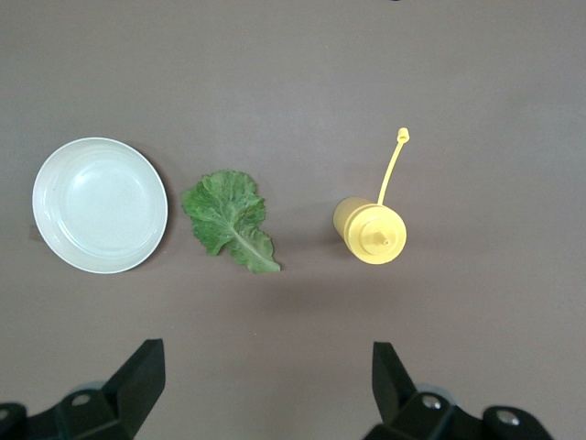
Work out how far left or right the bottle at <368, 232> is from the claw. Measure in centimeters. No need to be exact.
9 right
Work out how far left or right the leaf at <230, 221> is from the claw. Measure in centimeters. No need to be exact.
8 left
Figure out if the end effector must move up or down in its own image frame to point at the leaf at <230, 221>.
up
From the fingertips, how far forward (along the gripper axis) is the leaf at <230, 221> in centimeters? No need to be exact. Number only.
36
